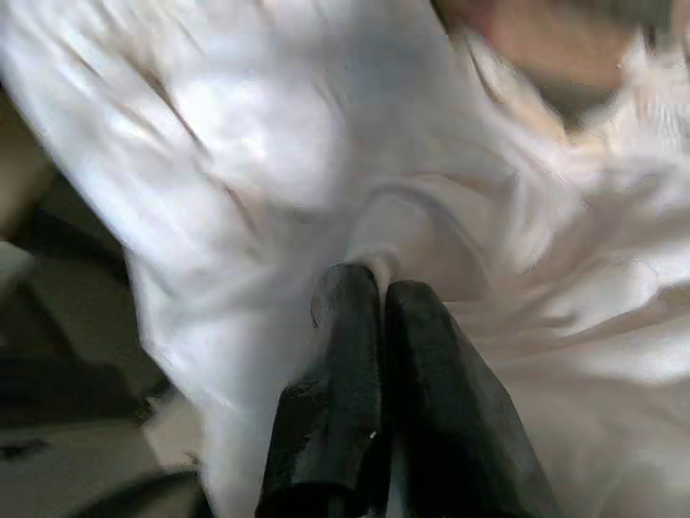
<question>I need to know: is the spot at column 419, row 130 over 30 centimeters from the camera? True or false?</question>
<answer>false</answer>
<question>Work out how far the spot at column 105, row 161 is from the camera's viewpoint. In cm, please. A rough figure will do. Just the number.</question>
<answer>16</answer>
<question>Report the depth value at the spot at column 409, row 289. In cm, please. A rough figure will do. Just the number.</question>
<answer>9</answer>
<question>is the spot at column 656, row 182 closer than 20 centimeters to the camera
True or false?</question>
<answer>true</answer>
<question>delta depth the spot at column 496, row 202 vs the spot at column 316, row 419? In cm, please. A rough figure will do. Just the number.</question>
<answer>7</answer>
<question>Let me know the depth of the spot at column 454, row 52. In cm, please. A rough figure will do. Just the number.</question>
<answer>15</answer>
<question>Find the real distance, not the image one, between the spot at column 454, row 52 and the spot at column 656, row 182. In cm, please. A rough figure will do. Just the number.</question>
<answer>8</answer>
